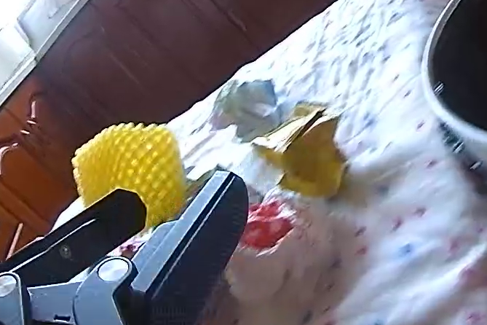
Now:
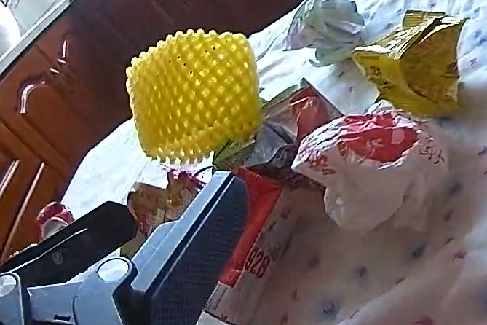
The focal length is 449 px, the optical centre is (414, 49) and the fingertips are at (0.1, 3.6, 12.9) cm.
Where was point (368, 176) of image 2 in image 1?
[250, 261]
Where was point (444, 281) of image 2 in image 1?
out of view
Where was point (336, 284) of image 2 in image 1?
out of view
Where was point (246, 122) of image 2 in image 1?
[173, 204]
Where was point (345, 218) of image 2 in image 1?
[240, 293]
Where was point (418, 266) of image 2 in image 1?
out of view
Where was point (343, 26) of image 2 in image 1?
[256, 110]
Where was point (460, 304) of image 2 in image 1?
out of view
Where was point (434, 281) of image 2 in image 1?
out of view
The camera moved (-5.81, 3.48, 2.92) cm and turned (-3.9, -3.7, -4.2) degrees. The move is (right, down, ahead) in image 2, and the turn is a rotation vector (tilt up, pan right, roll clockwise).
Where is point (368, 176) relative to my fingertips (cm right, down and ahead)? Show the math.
In image 1: (250, 261)
Lens distortion: too large to triangulate
Estimated depth ≈ 18.6 cm
Right of the camera ≈ -2.0 cm
Down from the camera ≈ 5.4 cm
From the fingertips = (right, down, depth) - fingertips = (-2.0, 5.4, 18.6) - (0.1, 3.6, 12.9) = (-2.1, 1.8, 5.7) cm
If I closed now, would that point be between the fingertips? no
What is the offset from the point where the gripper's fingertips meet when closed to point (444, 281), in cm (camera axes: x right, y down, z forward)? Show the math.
In image 1: out of view, so can't triangulate
Estimated depth ≈ 16.8 cm
Right of the camera ≈ 1.2 cm
Down from the camera ≈ 9.6 cm
From the fingertips = (right, down, depth) - fingertips = (1.2, 9.6, 16.8) - (0.1, 3.6, 12.9) = (1.1, 6.0, 3.9) cm
If I closed now, would that point be between the fingertips? no
